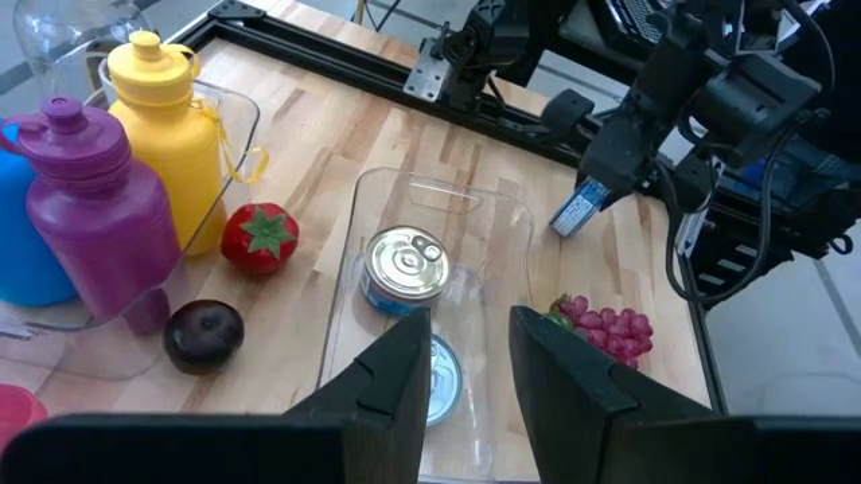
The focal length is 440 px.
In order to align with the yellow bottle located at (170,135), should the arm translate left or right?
left
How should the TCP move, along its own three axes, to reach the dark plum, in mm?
182 millimetres to the left, 115 millimetres down, 182 millimetres forward
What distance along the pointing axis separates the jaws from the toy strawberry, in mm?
261 millimetres
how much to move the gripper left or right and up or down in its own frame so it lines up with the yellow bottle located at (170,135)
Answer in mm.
199 millimetres to the left, 25 millimetres up
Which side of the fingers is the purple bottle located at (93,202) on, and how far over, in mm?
211 millimetres to the left
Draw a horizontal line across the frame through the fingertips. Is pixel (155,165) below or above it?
above
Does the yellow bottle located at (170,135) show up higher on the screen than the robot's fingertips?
yes
